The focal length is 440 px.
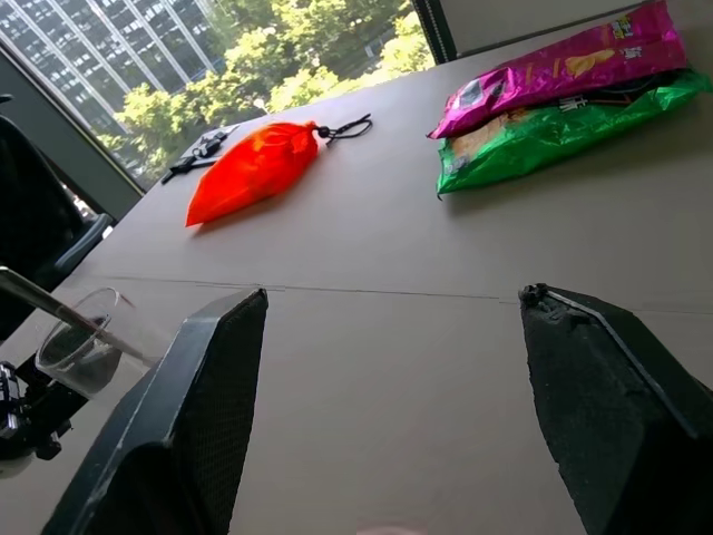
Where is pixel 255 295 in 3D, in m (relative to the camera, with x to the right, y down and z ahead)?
(-0.021, 0.005, 0.097)

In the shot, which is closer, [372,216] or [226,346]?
[226,346]

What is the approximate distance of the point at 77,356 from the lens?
0.841 ft

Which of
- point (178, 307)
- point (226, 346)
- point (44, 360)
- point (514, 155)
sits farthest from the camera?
point (178, 307)

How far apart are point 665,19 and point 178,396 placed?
415 mm

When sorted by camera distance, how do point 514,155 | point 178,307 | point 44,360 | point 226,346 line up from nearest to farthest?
point 226,346 < point 44,360 < point 514,155 < point 178,307

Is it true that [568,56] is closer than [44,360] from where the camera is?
No

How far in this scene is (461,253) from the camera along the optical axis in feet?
1.078

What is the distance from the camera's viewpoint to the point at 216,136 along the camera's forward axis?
0.828 meters

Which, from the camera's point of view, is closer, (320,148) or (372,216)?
(372,216)

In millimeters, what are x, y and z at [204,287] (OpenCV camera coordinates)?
(-159, 14, 482)

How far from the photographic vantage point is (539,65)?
1.176ft

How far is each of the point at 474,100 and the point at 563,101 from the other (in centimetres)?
7.5

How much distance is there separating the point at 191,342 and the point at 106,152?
1115 millimetres

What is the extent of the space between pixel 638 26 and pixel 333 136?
1.078 feet

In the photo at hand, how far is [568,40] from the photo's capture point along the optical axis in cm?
35.9

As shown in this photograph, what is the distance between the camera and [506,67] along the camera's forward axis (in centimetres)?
37.8

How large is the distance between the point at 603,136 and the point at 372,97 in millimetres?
346

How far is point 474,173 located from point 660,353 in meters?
0.308

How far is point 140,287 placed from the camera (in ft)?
1.862

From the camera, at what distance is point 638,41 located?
1.052ft

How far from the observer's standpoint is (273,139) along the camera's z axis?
1.691ft

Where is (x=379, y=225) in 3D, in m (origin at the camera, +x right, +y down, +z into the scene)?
(0.025, -0.043, 0.394)
